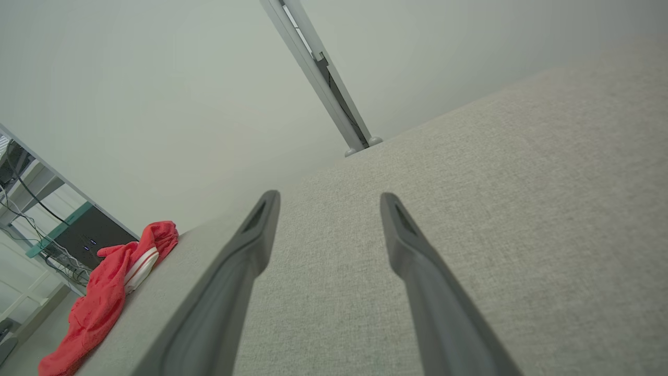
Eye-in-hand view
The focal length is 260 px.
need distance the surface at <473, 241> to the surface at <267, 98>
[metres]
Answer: approx 0.621 metres
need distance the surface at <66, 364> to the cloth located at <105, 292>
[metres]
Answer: approx 0.109 metres
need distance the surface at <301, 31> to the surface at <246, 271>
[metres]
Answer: approx 0.639 metres
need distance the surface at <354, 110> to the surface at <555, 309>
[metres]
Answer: approx 0.612 metres
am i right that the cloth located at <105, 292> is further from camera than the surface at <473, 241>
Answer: Yep.
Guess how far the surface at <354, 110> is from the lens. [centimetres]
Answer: 68.2 centimetres, roughly.
